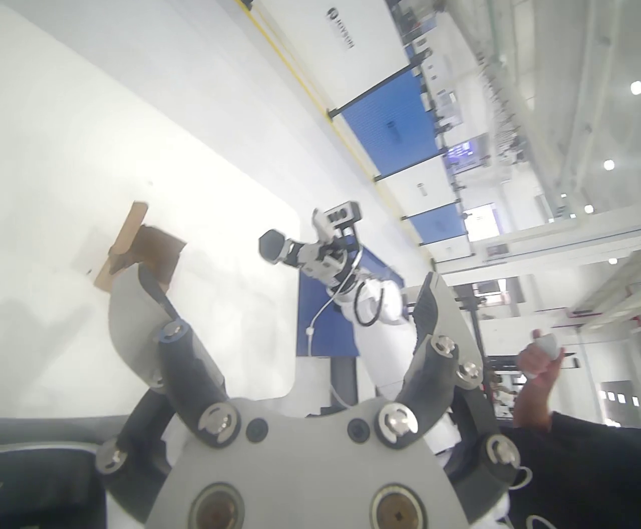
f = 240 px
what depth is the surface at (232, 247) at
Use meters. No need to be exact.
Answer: 0.6
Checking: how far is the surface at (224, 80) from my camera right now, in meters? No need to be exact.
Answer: 1.7
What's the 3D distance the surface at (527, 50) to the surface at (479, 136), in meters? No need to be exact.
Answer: 1.8
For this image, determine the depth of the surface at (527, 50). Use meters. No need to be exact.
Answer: 4.0
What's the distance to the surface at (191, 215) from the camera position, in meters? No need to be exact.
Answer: 0.5
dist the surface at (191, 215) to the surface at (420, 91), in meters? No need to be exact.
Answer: 3.3
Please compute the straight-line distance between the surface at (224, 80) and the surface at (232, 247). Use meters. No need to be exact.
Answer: 1.8
